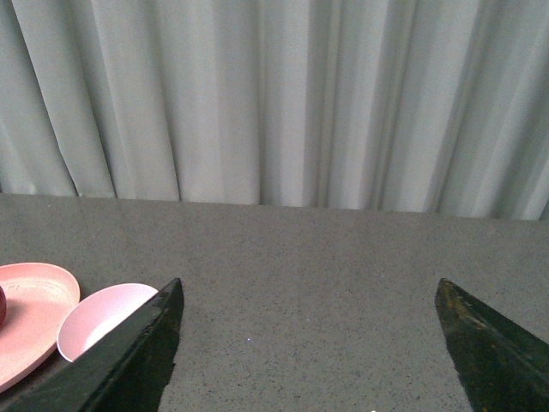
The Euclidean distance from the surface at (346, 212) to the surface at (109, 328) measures 47.7 cm.
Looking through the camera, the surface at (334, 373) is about 39.1 cm away.
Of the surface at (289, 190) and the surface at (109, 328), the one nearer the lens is the surface at (109, 328).
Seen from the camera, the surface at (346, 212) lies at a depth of 71.2 cm.
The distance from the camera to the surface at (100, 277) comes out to 53.8 cm.
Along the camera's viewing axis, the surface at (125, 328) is 7.6 cm out.
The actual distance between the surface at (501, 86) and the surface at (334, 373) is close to 57.5 cm.
